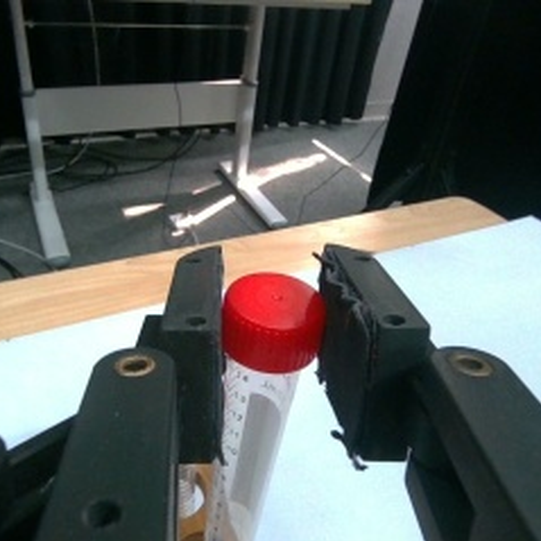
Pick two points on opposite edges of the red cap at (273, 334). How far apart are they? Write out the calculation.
Actual size ≈ 1.9 cm
Edge pixels: (273, 275), (273, 372)
Apparent size = 372 - 275 = 97 px
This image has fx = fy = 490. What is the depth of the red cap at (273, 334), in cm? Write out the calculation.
Depth = focal length · actual size / apparent size = 490 · 1.9 / 97 = 9.6 cm
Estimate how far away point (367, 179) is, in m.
2.079
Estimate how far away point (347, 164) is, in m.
2.189
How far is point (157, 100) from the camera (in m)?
1.678
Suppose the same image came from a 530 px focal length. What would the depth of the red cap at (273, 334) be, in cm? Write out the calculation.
Depth = focal length · actual size / apparent size = 530 · 1.9 / 97 = 10.4 cm
